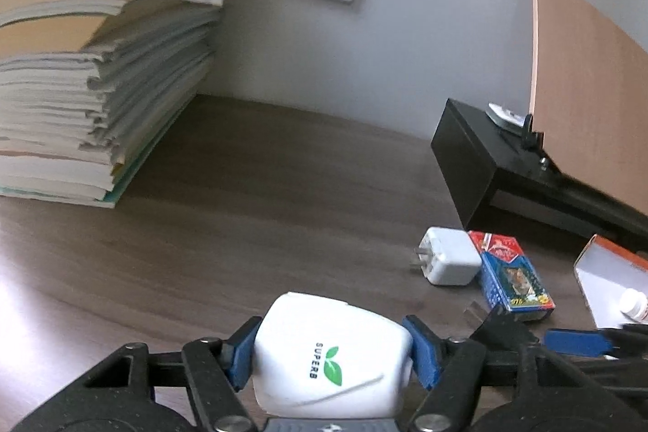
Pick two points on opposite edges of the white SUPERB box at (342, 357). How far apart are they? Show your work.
True size: about 5.7 cm
Edge pixels: (254, 352), (412, 362)
Apparent size = sqrt((412 - 254)^2 + (362 - 352)^2) = 158 px
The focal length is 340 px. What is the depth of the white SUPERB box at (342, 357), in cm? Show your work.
Depth = focal length * true size / apparent size = 340 * 5.7 / 158 = 12.3 cm
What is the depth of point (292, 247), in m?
0.25
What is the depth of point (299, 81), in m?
0.43
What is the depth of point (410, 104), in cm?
44.4
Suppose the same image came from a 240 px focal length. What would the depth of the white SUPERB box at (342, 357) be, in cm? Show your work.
Depth = focal length * true size / apparent size = 240 * 5.7 / 158 = 8.7 cm
